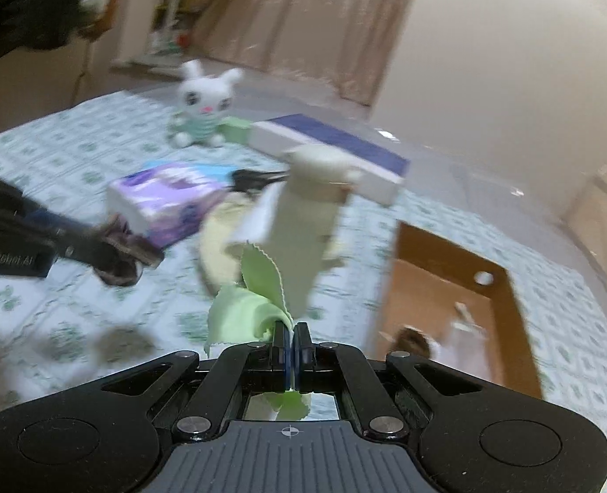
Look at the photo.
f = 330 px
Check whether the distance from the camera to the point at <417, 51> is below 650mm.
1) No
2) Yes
1)
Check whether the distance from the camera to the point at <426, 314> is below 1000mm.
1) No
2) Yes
2)
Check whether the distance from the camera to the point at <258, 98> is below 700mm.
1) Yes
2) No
2)
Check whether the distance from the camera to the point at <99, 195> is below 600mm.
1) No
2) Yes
2)
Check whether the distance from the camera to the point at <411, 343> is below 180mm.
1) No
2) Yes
1)
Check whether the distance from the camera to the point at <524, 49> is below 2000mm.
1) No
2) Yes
2)
